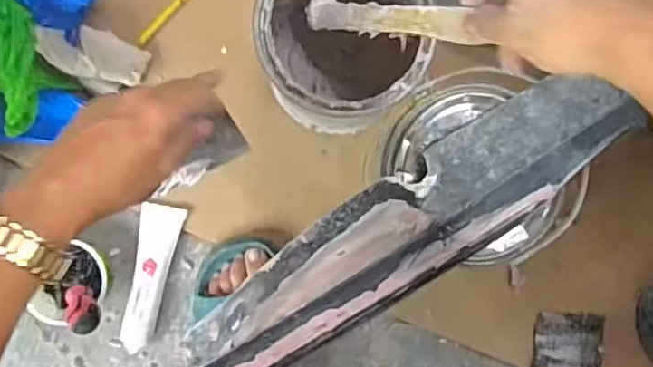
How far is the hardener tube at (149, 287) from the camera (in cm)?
74.3
